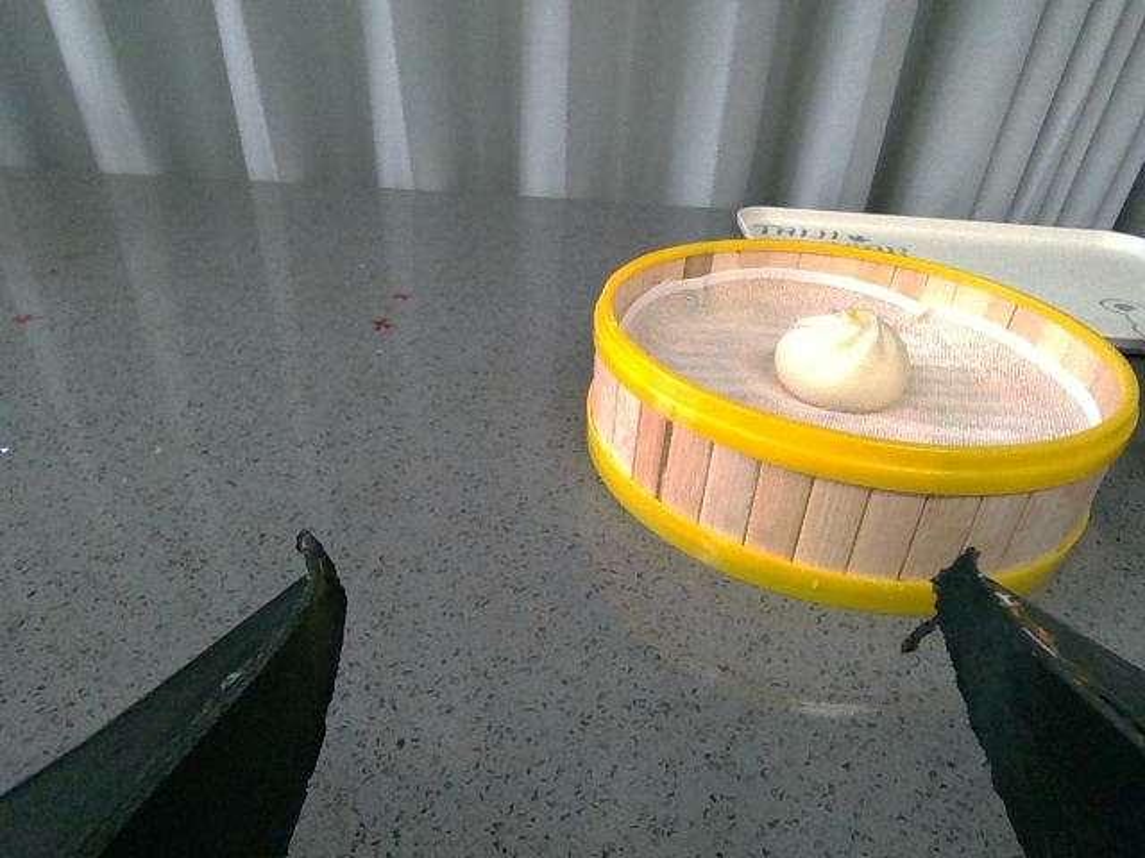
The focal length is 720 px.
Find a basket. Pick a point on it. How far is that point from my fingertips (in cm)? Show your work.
Where the fingertips would meet: at (634, 590), depth ≈ 10.2 cm
Basket: at (861, 465), depth ≈ 21.8 cm
Ahead = object depth - fingertip depth = 21.8 - 10.2 = 11.6 cm
Right of the fingertips ≈ 8.0 cm
Down from the fingertips ≈ -1.3 cm
Straight-line distance = √(ahead² + right² + down²) = √(11.6² + 8.0² + (-1.3)²) = 14.2 cm
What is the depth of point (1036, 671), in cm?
8.0
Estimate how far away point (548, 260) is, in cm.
56.4
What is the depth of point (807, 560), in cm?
24.2
